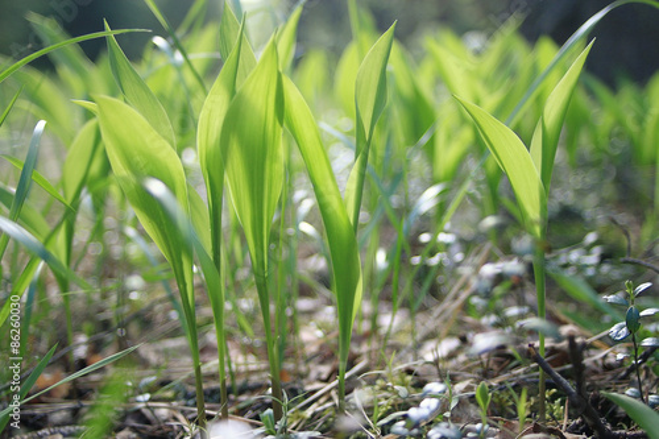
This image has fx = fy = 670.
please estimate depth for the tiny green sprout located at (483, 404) About 30.5 cm
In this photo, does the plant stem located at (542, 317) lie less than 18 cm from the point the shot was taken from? No
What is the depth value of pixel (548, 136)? About 32.9 cm
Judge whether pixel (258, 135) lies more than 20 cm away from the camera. Yes
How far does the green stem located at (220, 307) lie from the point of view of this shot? About 33.7 cm
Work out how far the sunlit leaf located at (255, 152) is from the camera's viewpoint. About 31.6 cm
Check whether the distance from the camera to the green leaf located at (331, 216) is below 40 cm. Yes
